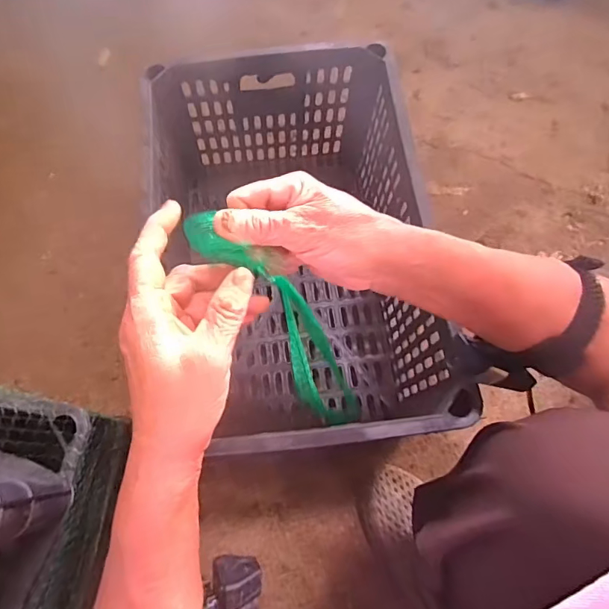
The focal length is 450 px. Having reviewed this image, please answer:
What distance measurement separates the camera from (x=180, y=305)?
286mm

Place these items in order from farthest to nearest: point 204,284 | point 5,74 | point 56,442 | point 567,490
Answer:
point 5,74
point 56,442
point 204,284
point 567,490

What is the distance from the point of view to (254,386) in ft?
1.96

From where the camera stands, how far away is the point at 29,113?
74.0 cm

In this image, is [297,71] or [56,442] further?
[297,71]

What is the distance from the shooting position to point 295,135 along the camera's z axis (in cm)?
64.8

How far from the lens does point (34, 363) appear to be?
0.63 metres

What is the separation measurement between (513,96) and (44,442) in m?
0.84

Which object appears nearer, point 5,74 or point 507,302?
point 507,302

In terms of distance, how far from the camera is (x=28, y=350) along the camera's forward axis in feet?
2.09

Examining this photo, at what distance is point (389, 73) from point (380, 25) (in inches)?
15.38

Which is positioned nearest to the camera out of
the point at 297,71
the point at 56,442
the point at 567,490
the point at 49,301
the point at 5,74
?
the point at 567,490

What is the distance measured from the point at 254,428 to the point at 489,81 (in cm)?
70.1

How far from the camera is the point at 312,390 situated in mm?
590

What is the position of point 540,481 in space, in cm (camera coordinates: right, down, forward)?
(11.4, 8.5, 23.6)

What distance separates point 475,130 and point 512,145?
0.06 meters

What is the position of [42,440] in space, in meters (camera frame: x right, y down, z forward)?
(-0.218, 0.112, 0.370)

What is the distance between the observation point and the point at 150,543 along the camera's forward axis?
9.60 inches

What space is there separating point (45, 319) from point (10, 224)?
0.577 ft

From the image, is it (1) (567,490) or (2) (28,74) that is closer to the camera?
(1) (567,490)

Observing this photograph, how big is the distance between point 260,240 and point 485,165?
1.927ft

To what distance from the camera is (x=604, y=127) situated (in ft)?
2.48

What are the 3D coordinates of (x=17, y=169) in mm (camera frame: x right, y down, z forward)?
(-481, -228, 712)
